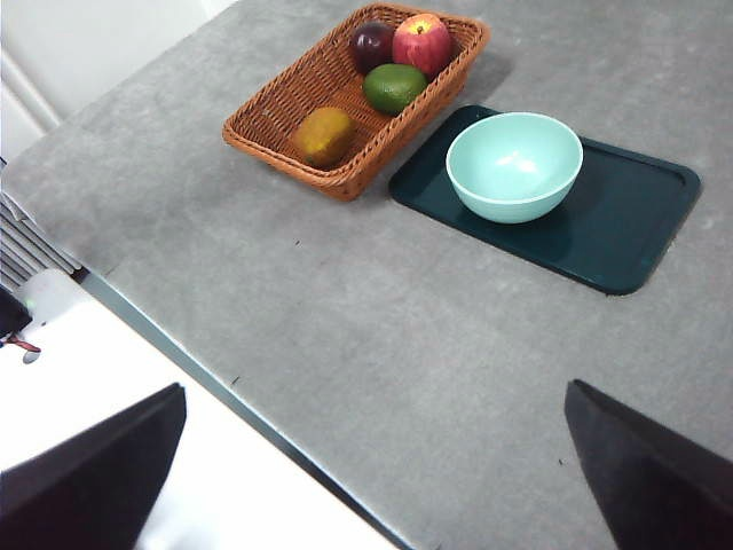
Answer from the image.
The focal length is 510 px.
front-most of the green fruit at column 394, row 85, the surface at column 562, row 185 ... The surface at column 562, row 185
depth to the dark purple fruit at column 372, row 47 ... 0.611 meters
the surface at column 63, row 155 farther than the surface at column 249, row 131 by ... 0.123 meters
